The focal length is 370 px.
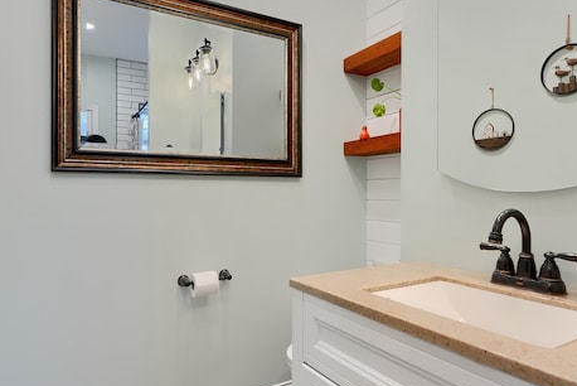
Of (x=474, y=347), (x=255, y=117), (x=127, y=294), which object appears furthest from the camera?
(x=255, y=117)

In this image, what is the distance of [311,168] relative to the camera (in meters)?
2.11

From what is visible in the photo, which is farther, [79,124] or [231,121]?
[231,121]

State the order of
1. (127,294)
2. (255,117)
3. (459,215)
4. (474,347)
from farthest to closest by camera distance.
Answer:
(255,117)
(127,294)
(459,215)
(474,347)

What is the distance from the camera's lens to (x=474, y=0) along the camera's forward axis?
1.28 meters

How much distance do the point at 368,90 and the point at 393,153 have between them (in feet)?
1.59

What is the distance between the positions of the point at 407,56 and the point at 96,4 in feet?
4.36

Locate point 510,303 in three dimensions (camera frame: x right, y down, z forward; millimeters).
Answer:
(628, 310, 1032)

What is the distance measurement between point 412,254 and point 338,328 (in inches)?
26.0

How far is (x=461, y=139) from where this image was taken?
4.36ft

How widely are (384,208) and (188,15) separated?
4.79 feet

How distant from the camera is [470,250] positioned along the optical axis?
1306 mm

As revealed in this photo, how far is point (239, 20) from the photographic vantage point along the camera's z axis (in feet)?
6.16

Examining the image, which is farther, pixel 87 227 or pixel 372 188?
pixel 372 188

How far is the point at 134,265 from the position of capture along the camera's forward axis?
65.4 inches

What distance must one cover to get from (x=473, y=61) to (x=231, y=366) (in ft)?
5.74

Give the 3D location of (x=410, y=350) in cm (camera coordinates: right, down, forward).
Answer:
(26, 33, 78)

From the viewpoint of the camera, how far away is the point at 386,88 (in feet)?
6.98

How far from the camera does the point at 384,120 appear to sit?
6.48ft

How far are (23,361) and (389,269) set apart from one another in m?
1.44

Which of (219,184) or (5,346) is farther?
(219,184)

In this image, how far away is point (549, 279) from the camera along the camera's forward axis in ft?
3.27

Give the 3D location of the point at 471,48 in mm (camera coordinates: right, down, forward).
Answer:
(656, -515, 1293)
